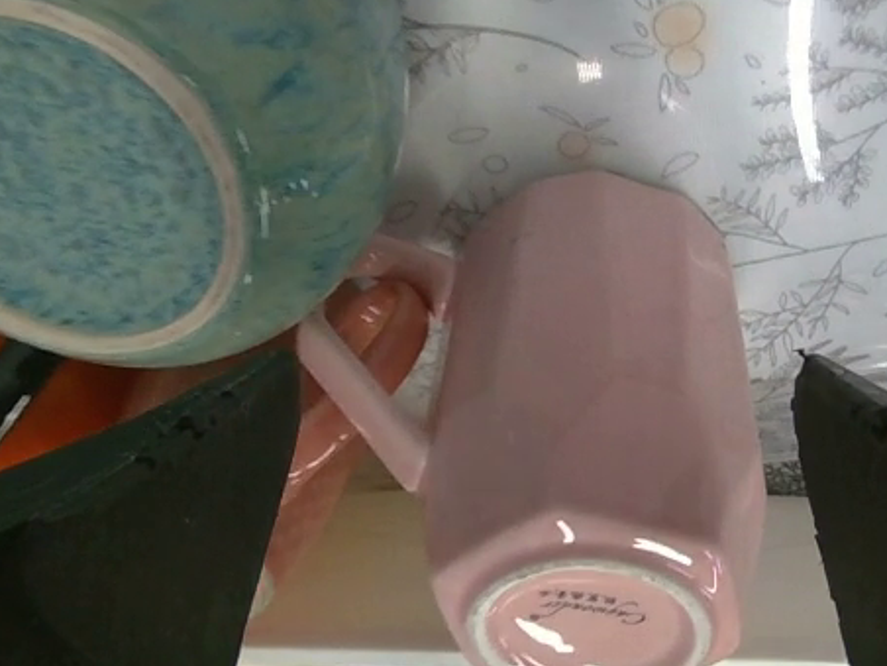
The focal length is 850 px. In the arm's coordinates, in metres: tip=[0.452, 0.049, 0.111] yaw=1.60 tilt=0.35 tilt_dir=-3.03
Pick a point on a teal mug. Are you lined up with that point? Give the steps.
Teal mug: pixel (110, 79)
Where the gripper would land: (554, 146)
Error right in the image ≈ -0.069 m
Error up in the image ≈ 0.047 m
Image right, in the arm's axes = (cos(yaw), sin(yaw)) = (cos(1.60), sin(1.60)) = (-0.029, 1.000)
Image up, in the arm's axes = (-sin(yaw), cos(yaw)) = (-1.000, -0.029)
Move = error right × image right + error up × image up = -0.069 × (-0.029, 1.000) + 0.047 × (-1.000, -0.029) = (-0.045, -0.070) m
Goal = tip + move = (0.452, 0.049) + (-0.045, -0.070) = (0.407, -0.021) m
Distance to move = √((-0.045)² + (-0.070)²) = 0.083 m
Lined up (within 0.02 m)? 0.083 ≥ 0.02, so no
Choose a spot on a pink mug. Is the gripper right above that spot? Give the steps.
Pink mug: pixel (579, 466)
Where the gripper would land: (554, 146)
Error right in the image ≈ 0.008 m
Error up in the image ≈ -0.019 m
Image right, in the arm's axes = (cos(yaw), sin(yaw)) = (cos(1.60), sin(1.60)) = (-0.029, 1.000)
Image up, in the arm's axes = (-sin(yaw), cos(yaw)) = (-1.000, -0.029)
Move = error right × image right + error up × image up = 0.008 × (-0.029, 1.000) + (-0.019) × (-1.000, -0.029) = (0.019, 0.009) m
Goal = tip + move = (0.452, 0.049) + (0.019, 0.009) = (0.471, 0.058) m
Distance to move = √(0.019² + 0.009²) = 0.021 m
Lined up (within 0.02 m)? 0.021 ≥ 0.02, so no
